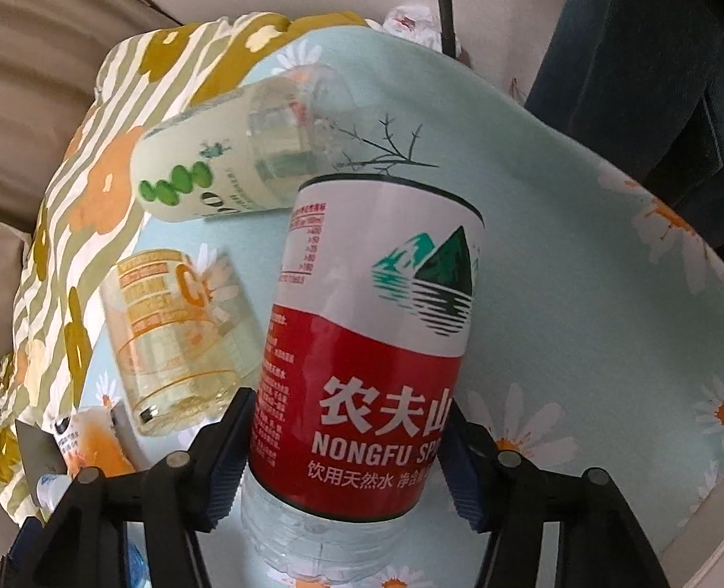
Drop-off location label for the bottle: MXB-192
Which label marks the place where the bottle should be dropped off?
The bottle should go to the location labelled MXB-192.
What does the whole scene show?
A black two-fingered gripper is around a clear bottle with a red and white Nongfu Spring label. Beneath it is a pale blue surface with a daisy pattern, where other clear plastic containers with green and orange printing are lying. A striped fabric with flowers is along the left, and someone's dark trousers appear at the upper right.
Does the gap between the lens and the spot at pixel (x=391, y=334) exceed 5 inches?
No.
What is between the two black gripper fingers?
a bottle with a red and white label
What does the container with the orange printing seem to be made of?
It seems to be made of clear plastic.
